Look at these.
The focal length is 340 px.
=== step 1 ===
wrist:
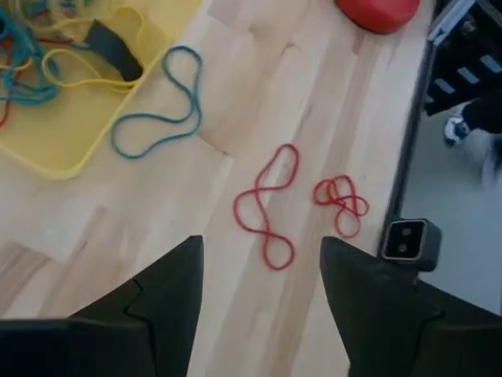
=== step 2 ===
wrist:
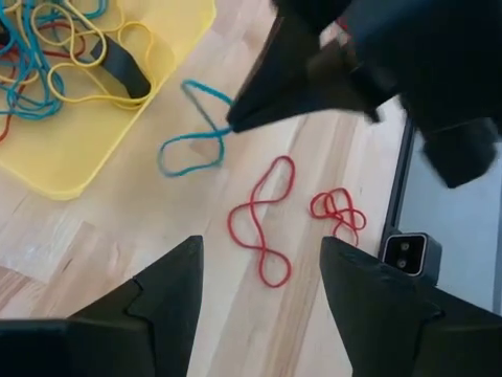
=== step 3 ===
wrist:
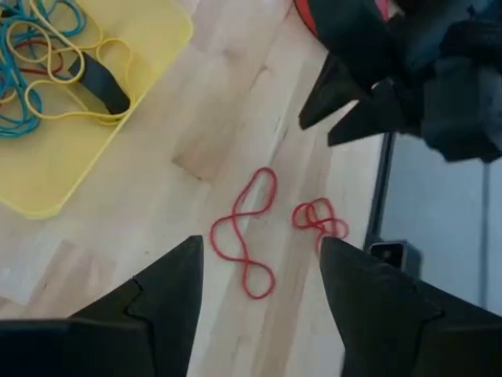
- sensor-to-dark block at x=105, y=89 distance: 10.4 inches
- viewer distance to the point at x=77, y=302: 9.3 inches
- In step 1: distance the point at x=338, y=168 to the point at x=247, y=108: 4.7 inches
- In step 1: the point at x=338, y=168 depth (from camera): 14.5 inches
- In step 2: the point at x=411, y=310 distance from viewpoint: 2.5 inches
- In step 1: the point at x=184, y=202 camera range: 11.2 inches
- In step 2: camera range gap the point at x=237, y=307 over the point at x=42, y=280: 2.5 inches
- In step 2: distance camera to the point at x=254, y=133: 13.2 inches
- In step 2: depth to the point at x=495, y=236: 77.0 inches
